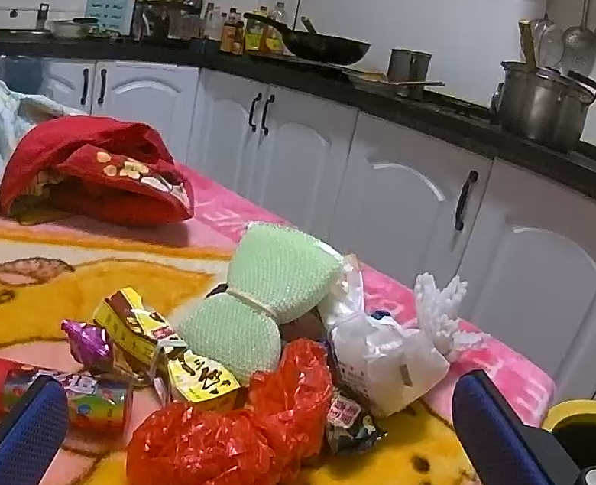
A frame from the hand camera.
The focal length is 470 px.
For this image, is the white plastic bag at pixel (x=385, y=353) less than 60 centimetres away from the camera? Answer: Yes.
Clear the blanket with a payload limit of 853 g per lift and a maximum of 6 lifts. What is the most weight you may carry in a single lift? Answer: You may carry at most 853 g per lift.
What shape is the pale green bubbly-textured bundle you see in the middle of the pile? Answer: Like a bow, pinched in the middle
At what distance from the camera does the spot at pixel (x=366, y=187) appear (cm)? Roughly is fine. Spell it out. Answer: One hundred fifteen centimetres.
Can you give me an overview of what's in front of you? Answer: I'm looking at a surface covered with a pink and yellow patterned blanket, with a pile of wrappers, plastic bags and a pale green bundle on it. A red fabric item lies off to the left. Behind it is a kitchen with white cabinets and a dark counter holding pans, a pot and bottles.
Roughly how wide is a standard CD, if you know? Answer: About 12 centimetres
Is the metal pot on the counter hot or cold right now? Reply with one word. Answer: Unknown
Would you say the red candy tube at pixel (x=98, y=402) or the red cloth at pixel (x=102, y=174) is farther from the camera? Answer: The red cloth.
